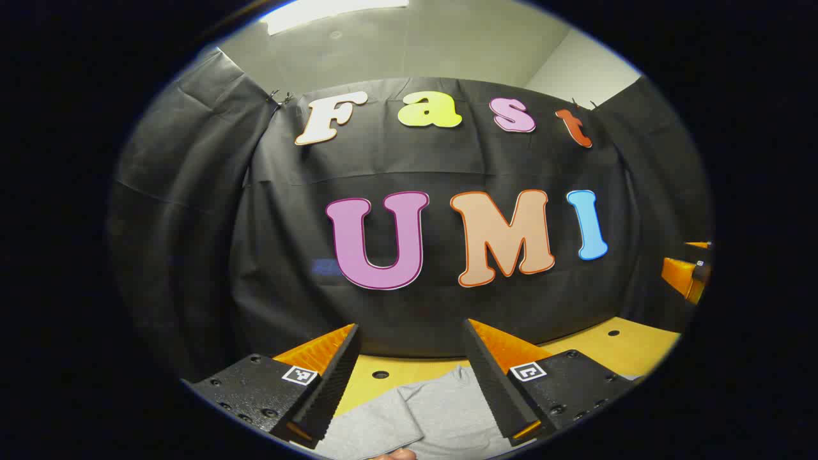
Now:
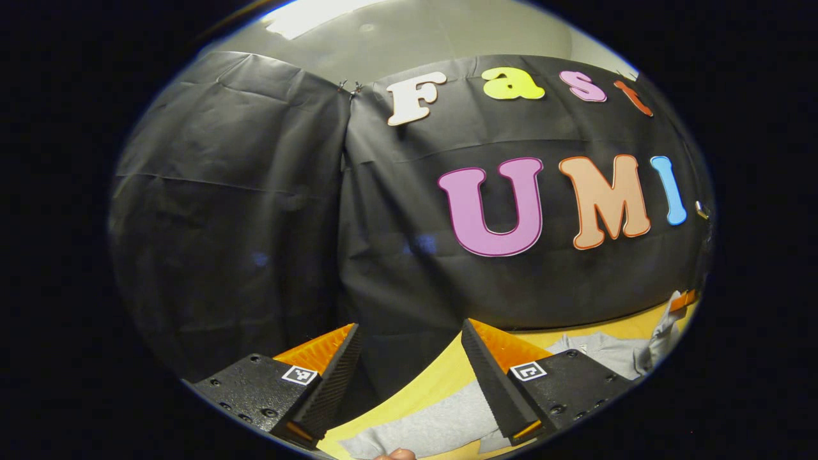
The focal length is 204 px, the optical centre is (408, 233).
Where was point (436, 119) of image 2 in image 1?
[340, 142]
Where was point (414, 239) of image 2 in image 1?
[299, 265]
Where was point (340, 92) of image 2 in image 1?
[267, 103]
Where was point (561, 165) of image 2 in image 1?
[453, 200]
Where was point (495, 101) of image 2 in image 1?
[405, 127]
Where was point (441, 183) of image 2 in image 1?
[328, 211]
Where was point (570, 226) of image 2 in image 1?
[457, 263]
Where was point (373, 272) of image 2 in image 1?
[260, 294]
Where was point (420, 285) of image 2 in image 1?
[303, 311]
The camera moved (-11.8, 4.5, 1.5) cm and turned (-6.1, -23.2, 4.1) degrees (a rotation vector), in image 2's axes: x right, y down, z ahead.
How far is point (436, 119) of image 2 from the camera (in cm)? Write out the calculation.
In image 1: (340, 142)
Lens distortion: too large to triangulate
Depth by eye ≈ 67.0 cm
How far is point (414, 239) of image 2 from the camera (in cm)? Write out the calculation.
In image 1: (299, 265)
Lens distortion: too large to triangulate
Depth by eye ≈ 71.0 cm
